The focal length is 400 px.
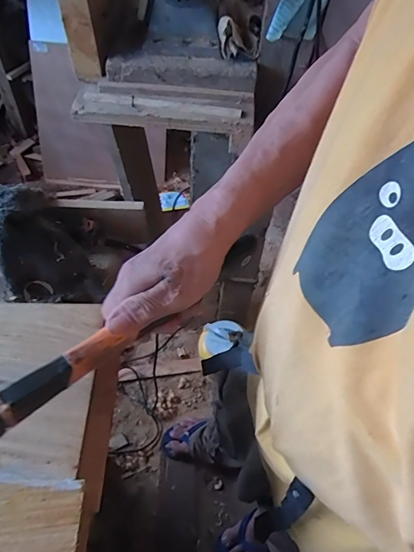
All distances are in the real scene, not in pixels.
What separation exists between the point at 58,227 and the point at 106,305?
0.892ft

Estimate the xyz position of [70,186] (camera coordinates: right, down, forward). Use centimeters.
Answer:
(-66.3, -43.8, 191.4)

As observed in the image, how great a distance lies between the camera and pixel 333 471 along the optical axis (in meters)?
0.254

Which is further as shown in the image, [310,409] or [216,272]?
[216,272]

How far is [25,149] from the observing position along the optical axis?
198.7 cm

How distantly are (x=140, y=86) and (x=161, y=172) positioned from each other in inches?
52.27

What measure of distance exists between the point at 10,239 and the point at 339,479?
1.491 feet

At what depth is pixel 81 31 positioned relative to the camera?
62.2cm

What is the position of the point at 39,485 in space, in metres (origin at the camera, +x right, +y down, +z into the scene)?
(-0.156, 0.194, 0.372)

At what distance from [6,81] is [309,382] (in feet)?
6.790

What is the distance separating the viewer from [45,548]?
344mm

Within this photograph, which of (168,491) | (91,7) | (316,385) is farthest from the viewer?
(168,491)

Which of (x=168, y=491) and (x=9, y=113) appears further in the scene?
(x=9, y=113)

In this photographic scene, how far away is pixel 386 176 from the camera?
0.605ft

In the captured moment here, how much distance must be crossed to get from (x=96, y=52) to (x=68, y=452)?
61.3 cm

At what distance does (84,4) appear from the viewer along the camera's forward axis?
591 mm

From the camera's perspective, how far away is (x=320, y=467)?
0.877 ft

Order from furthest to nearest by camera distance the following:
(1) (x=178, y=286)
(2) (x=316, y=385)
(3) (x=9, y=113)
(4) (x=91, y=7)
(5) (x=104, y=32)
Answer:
(3) (x=9, y=113), (5) (x=104, y=32), (4) (x=91, y=7), (1) (x=178, y=286), (2) (x=316, y=385)

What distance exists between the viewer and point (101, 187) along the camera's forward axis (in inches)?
76.12

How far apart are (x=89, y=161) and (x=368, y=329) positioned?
1929 millimetres

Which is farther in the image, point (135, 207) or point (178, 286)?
point (135, 207)

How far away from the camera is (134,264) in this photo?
337mm

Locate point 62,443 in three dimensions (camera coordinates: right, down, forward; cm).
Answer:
(-14.4, 16.7, 39.9)
